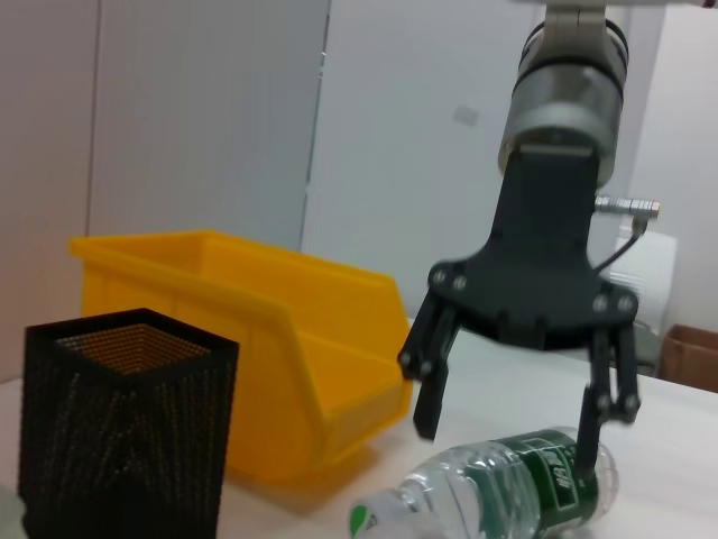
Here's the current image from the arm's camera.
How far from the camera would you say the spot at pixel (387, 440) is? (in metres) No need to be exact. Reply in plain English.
About 0.51 meters.
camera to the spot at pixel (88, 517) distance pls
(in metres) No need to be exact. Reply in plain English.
About 0.31 meters.
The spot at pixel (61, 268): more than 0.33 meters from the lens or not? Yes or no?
yes
